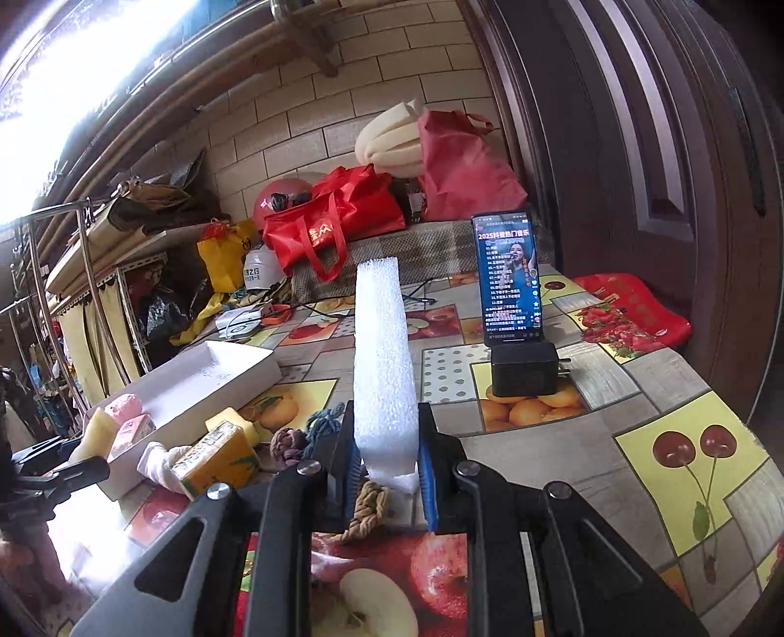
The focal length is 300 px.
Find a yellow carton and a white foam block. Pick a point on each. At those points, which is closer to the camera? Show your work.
Yellow carton: at (224, 456), depth: about 20.1 cm
White foam block: at (385, 394), depth: about 9.9 cm
Compare the depths: 9.9 < 20.1
Closer: white foam block
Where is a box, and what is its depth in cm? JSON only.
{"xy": [210, 377], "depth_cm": 44.7}
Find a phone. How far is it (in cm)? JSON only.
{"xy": [502, 235], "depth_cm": 32.6}
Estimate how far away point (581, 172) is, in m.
0.583
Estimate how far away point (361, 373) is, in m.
0.108
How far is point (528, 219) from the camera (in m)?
0.311
